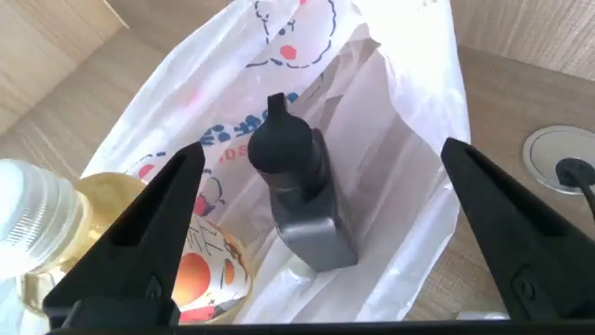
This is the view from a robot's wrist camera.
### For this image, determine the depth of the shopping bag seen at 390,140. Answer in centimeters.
About 23.9 centimeters.

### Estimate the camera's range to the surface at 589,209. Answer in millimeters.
About 210 millimeters.

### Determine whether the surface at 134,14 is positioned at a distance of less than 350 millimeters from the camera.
No.

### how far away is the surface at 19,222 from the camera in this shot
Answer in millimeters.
About 101 millimeters.

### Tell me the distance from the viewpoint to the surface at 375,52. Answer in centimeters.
About 25.8 centimeters.

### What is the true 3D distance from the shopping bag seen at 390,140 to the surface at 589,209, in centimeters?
About 14.3 centimeters.

